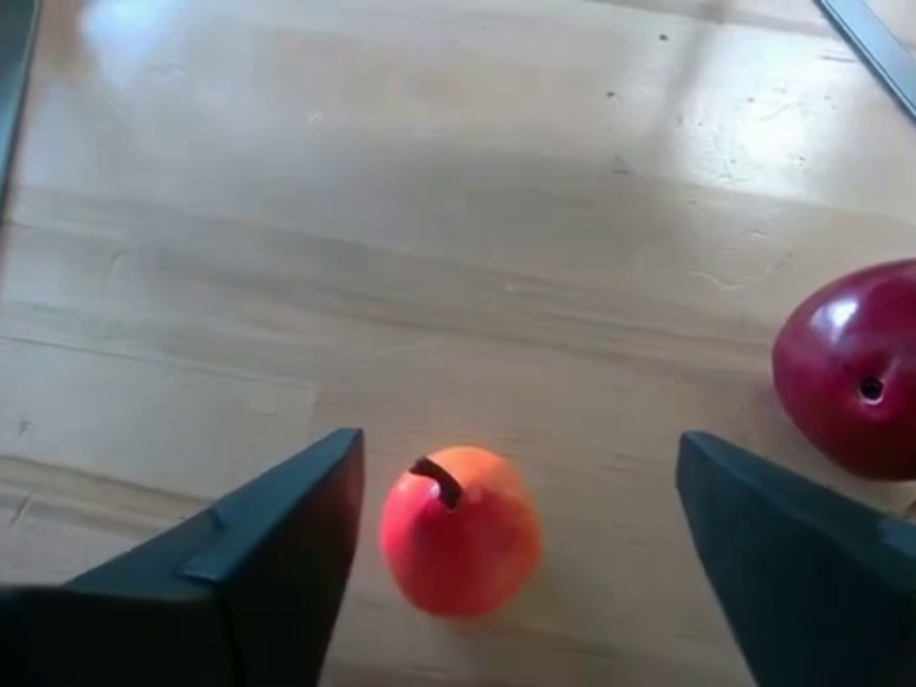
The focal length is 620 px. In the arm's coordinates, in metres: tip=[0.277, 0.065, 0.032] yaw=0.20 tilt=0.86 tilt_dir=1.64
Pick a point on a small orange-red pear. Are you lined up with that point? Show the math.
Small orange-red pear: at (457, 531)
Going straight down, the gripper lands at: (505, 477)
Error right in the image ~ -0.009 m
Error up in the image ~ -0.011 m
Image right, in the arm's axes = (cos(yaw), sin(yaw)) = (cos(0.20), sin(0.20)) = (0.980, 0.199)
Image up, in the arm's axes = (-sin(yaw), cos(yaw)) = (-0.199, 0.980)
Move = error right * image right + error up * image up = -0.009 * (0.980, 0.199) + (-0.011) * (-0.199, 0.980) = (-0.007, -0.013) m
Target = tip + move = (0.277, 0.065) + (-0.007, -0.013) = (0.270, 0.052) m
Distance to move = sqrt((-0.007)**2 + (-0.013)**2) = 0.015 m
Lined up (within 0.02 m)? 0.015 < 0.02, so yes
